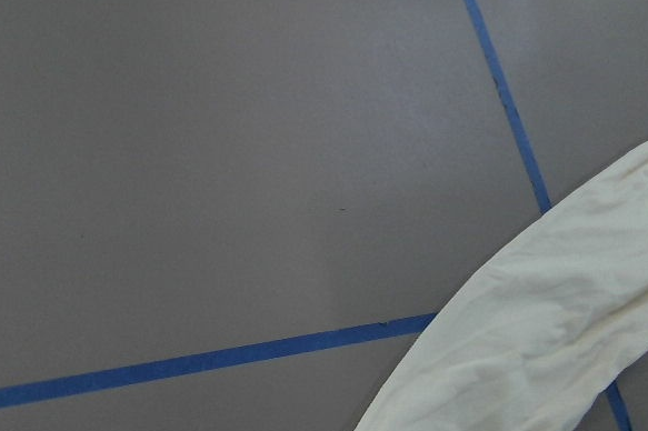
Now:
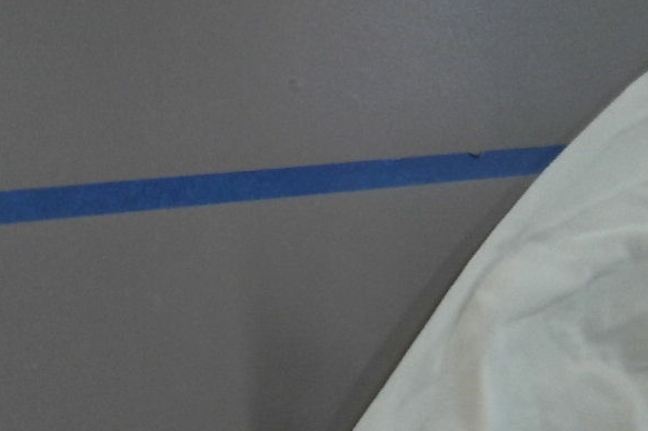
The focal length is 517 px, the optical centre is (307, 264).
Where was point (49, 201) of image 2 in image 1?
[140, 371]
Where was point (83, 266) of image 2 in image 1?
[159, 407]
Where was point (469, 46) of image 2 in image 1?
[375, 259]
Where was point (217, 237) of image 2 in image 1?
[234, 385]
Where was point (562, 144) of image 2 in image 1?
[436, 312]
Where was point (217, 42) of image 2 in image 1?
[230, 272]
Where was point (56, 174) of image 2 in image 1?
[143, 356]
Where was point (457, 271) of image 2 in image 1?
[377, 395]
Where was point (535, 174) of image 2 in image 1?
[419, 332]
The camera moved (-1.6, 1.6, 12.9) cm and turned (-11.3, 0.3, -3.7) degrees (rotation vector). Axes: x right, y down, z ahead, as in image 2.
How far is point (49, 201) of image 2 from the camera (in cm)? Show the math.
In image 1: (140, 371)
Lens distortion: small
With the camera's turn undone = (140, 371) rotated by (11.3, -0.3, 3.7) degrees = (137, 257)
Shift in x = 137 - 49 = 88 px
Pixels from centre = 137 - 307 = -170 px
Depth = (focal length * move right - pixels from centre * move ahead) / shift = (517 * (-1.6) - (-170) * 12.9) / 88 = (-827.2 - (-2193)) / 88 = 1365.8 / 88 = 15.5 cm
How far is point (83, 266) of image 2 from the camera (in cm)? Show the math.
In image 1: (159, 407)
Lens distortion: small
With the camera's turn undone = (159, 407) rotated by (11.3, -0.3, 3.7) degrees = (155, 292)
Shift in x = 155 - 83 = 72 px
Pixels from centre = 155 - 307 = -152 px
Depth = (focal length * move right - pixels from centre * move ahead) / shift = (517 * (-1.6) - (-152) * 12.9) / 72 = (-827.2 - (-1960.8)) / 72 = 1133.6 / 72 = 15.7 cm
